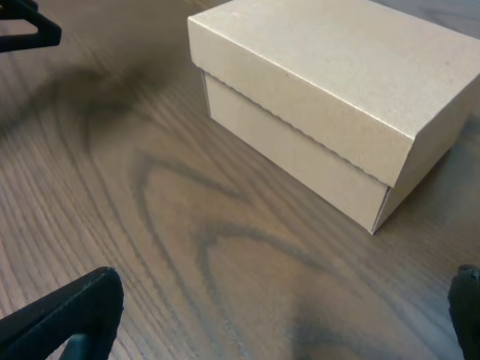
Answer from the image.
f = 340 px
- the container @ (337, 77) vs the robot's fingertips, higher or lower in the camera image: higher
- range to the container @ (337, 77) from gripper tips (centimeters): 15
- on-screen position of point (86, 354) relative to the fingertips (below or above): below
